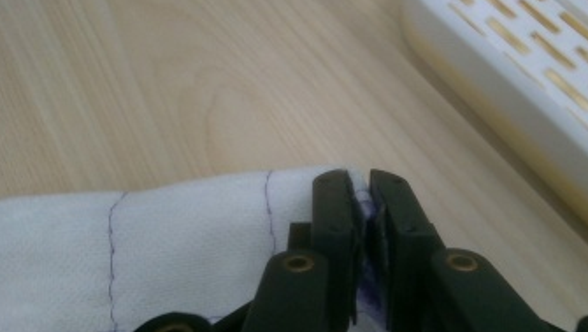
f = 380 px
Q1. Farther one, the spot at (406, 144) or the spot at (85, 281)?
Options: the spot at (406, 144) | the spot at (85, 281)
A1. the spot at (406, 144)

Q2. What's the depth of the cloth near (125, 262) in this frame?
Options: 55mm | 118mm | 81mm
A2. 118mm

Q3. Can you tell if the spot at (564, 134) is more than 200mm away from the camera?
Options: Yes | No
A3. No

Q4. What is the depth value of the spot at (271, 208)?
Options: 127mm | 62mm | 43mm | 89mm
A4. 127mm

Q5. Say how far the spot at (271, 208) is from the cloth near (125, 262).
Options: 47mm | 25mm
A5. 47mm

